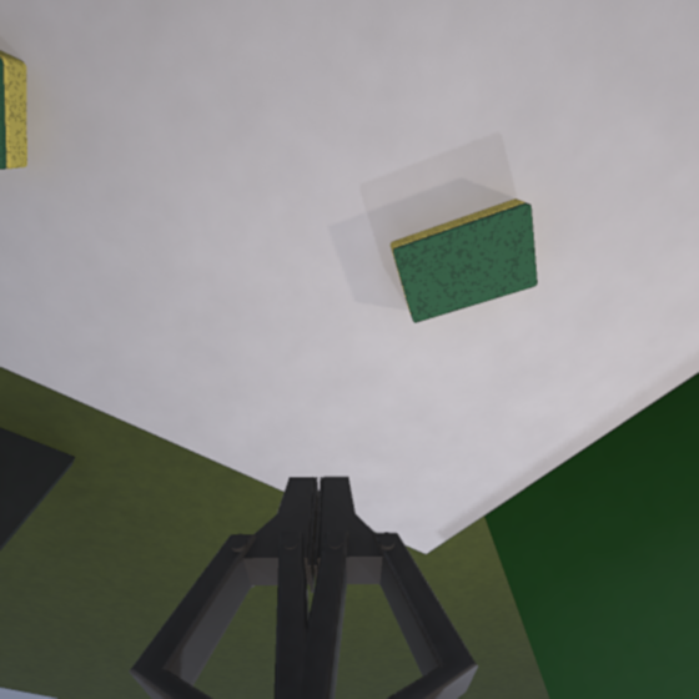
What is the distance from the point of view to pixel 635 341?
35.8 cm

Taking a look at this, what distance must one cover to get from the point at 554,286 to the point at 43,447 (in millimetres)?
1803

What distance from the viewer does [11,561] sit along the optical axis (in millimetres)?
1833

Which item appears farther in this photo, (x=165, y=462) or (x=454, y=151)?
(x=165, y=462)

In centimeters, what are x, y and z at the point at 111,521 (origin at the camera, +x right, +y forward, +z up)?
(-111.1, 166.5, -80.2)

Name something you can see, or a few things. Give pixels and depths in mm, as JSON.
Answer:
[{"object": "sponge", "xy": [467, 260], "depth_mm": 287}]

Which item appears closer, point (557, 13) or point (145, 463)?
point (557, 13)

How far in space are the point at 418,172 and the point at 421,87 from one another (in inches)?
2.11

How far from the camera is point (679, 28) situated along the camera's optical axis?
0.770ft

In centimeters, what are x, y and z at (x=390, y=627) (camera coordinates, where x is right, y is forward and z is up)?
(25.6, 225.0, -175.3)

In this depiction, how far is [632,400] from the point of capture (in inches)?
15.63

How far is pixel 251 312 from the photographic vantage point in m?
0.339

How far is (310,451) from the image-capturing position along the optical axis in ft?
1.428

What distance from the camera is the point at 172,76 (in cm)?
24.6

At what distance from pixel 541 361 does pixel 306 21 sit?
1.142 feet

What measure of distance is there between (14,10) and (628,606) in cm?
87.2

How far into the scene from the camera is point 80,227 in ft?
0.976

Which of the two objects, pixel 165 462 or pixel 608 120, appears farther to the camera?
pixel 165 462
